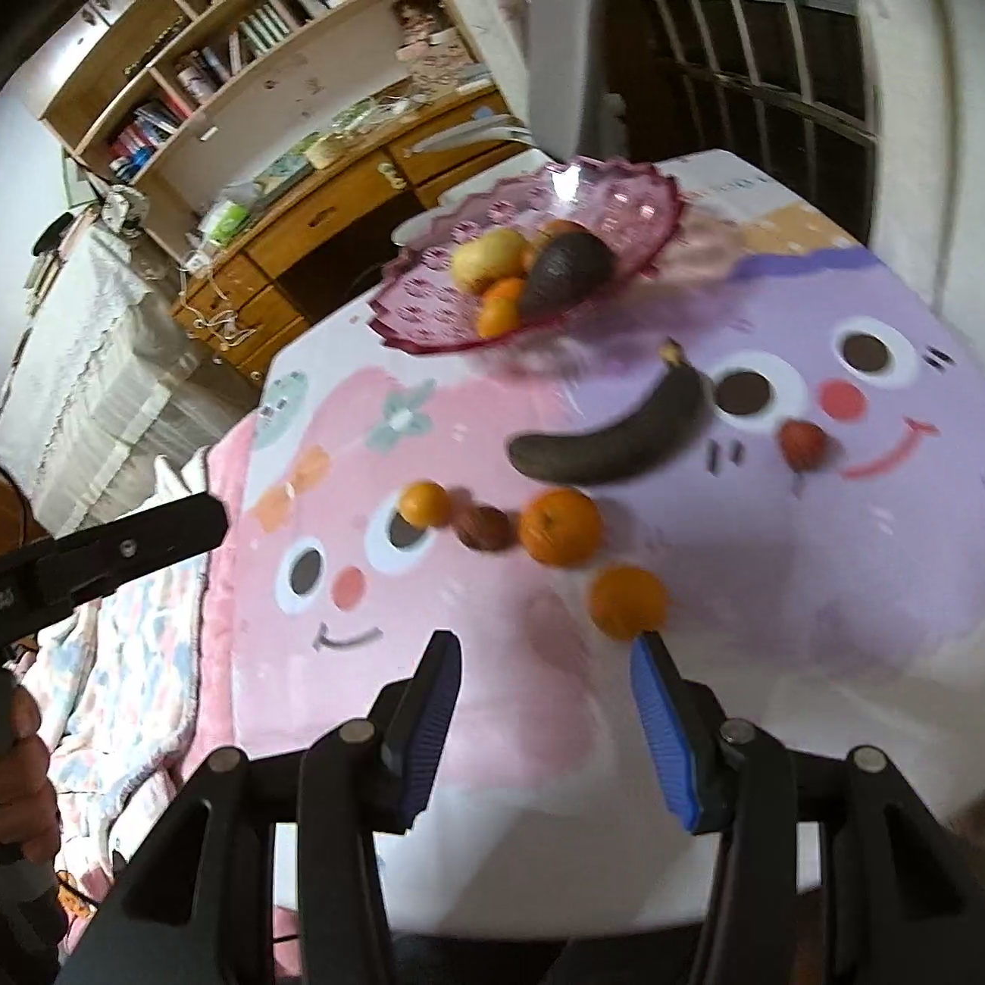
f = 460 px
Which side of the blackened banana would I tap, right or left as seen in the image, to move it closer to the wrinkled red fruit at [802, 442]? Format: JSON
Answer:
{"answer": "left"}
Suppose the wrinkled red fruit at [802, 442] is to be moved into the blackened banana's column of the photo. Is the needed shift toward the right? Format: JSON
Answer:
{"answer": "no"}
